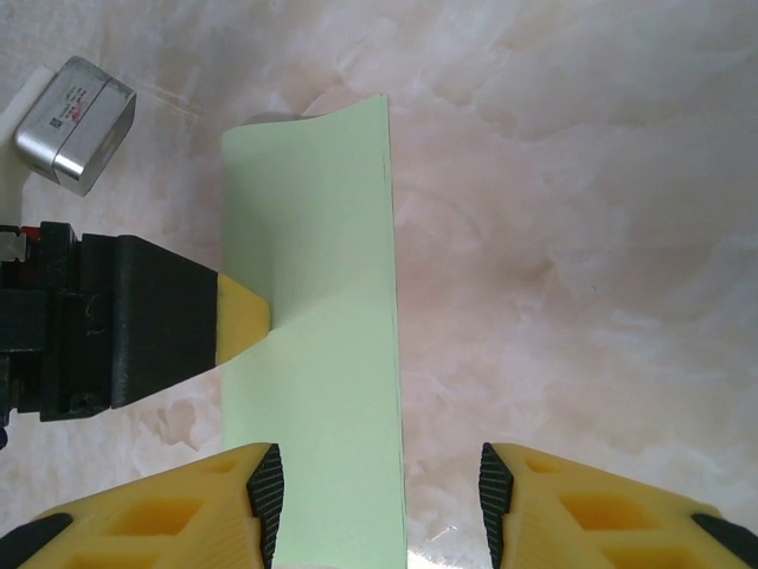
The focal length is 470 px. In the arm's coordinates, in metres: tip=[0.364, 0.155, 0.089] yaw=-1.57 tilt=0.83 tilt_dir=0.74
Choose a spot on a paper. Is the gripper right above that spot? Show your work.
Paper: pixel (309, 242)
Where the gripper would land: (520, 418)
Offset right in the image: about -0.096 m
Offset up in the image: about 0.072 m
Image right, in the arm's axes = (cos(yaw), sin(yaw)) = (cos(-1.57), sin(-1.57)) = (0.001, -1.000)
Image up, in the arm's axes = (-sin(yaw), cos(yaw)) = (1.000, 0.001)
Move = offset right * image right + offset up * image up = -0.096 * (0.001, -1.000) + 0.072 * (1.000, 0.001) = (0.072, 0.096) m
Target = tip + move = (0.364, 0.155) + (0.072, 0.096) = (0.436, 0.251) m
Distance to move = sqrt(0.072^2 + 0.096^2) = 0.120 m
Lined up (within 0.02 m)? 0.120 >= 0.02, so no
